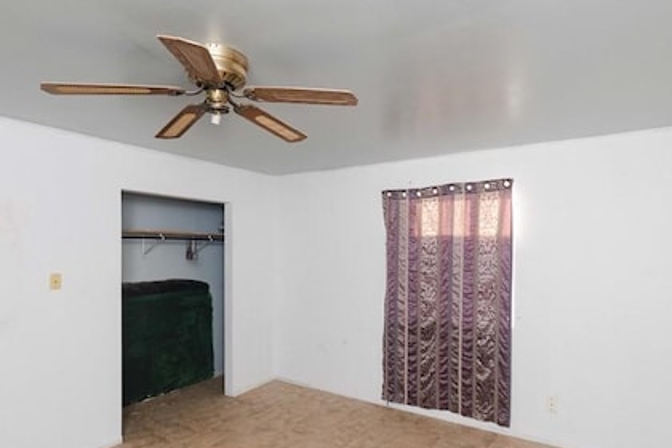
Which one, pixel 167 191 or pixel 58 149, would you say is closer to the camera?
pixel 58 149

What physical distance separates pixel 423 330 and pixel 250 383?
6.25 feet

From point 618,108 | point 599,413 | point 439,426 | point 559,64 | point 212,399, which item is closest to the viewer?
point 559,64

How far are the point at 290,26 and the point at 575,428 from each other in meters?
3.15

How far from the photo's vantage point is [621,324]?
2670mm

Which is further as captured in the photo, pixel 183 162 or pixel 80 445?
pixel 183 162

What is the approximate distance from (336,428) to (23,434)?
207cm

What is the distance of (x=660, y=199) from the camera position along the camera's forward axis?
101 inches

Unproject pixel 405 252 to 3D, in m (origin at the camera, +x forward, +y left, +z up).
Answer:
(3.59, -0.63, -0.25)

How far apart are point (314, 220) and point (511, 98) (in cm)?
253

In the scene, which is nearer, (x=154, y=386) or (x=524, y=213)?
(x=524, y=213)

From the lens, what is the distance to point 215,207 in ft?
17.3

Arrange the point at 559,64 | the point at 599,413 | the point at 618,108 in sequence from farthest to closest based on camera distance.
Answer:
the point at 599,413, the point at 618,108, the point at 559,64

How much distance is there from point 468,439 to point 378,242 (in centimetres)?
174

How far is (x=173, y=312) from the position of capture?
436cm

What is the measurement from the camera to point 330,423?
340 centimetres

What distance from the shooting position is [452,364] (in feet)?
10.9

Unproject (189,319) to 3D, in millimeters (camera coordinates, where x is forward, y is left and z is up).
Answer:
(4530, 1550, -1022)

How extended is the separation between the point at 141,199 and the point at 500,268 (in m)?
3.62

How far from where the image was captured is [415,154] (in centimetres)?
340

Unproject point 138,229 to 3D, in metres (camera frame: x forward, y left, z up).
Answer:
(4.38, 2.01, -0.06)

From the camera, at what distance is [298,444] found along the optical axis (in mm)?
3051

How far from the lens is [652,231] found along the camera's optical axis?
2583 millimetres
